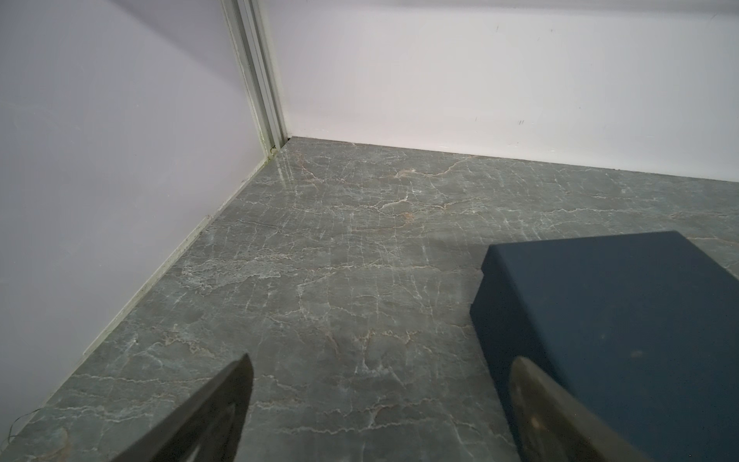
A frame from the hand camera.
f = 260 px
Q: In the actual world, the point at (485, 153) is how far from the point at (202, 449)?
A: About 0.43 m.
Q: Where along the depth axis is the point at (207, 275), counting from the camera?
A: About 0.25 m.
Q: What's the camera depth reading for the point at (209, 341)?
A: About 0.21 m.
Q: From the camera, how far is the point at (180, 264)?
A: About 0.26 m.
